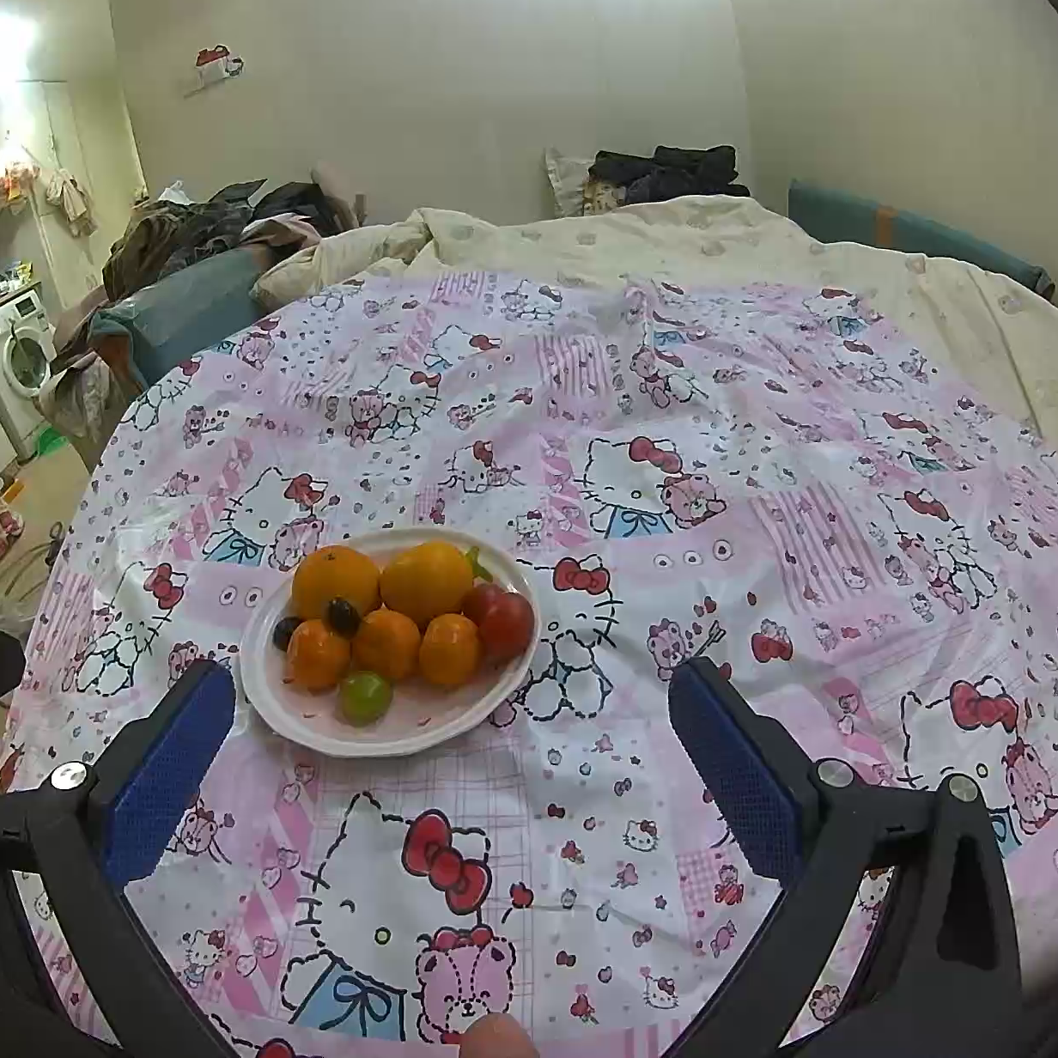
Exceeds 21 millimetres in width: the green grape? Write 1 for yes and 0 for no.

1

For this photo, is the white plate or the pink cartoon-print cloth closer to the camera?

white plate

